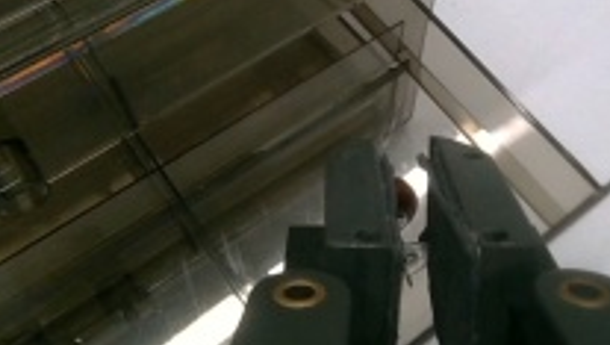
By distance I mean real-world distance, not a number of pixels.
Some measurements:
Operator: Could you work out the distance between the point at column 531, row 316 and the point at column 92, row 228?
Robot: About 107 mm.
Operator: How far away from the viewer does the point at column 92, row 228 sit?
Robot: Roughly 148 mm from the viewpoint.
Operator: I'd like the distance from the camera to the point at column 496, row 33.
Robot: That's 233 mm.
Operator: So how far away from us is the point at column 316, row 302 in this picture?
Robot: Looks like 72 mm.
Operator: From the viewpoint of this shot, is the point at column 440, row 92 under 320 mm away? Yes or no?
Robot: yes
